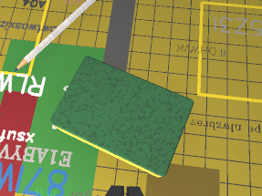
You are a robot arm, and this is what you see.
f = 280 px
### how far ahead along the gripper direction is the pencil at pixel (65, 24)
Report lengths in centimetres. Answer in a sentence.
Only counting the approach direction, the pencil at pixel (65, 24) is forward of the fingertip plane by 18.0 cm.

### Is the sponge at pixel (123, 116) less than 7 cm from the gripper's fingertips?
No

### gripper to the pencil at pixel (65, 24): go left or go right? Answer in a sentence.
The pencil at pixel (65, 24) is positioned to the gripper's left.

